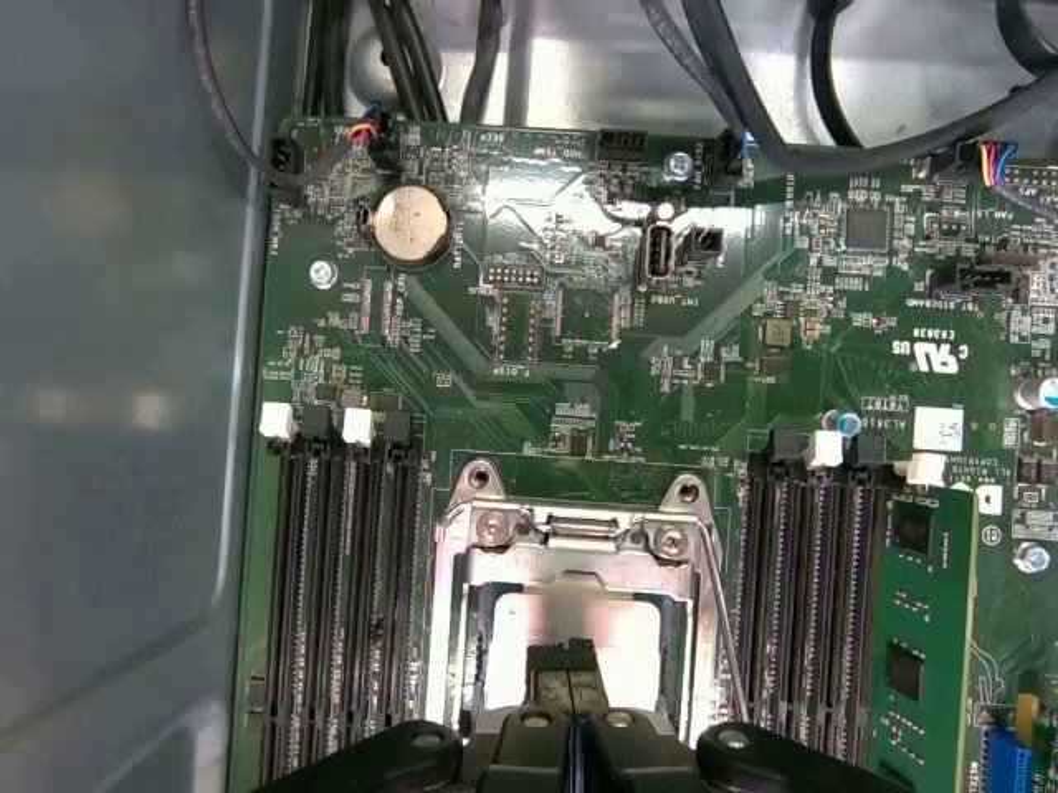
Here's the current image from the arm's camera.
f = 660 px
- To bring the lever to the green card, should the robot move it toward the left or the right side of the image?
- Right.
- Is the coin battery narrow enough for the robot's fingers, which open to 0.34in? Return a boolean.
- False
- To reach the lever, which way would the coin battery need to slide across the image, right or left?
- Right.
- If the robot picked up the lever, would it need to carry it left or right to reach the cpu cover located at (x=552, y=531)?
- Left.
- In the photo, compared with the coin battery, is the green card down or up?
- Down.
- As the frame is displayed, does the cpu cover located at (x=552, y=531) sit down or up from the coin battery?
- Down.
